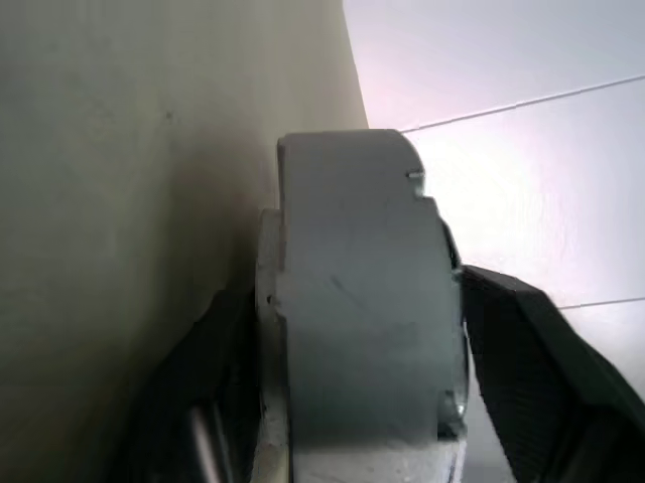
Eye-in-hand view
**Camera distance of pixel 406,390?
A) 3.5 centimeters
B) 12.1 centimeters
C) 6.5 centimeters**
C)

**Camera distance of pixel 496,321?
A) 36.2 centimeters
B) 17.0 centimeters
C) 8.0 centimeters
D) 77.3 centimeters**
C)

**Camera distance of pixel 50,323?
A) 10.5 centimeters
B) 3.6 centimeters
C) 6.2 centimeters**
C)

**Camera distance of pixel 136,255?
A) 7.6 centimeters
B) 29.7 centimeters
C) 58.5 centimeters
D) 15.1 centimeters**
A)

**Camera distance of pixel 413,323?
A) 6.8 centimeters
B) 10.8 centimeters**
A)

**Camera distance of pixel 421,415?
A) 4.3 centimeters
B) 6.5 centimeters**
B)

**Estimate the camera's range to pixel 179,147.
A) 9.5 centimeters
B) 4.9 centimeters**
A)

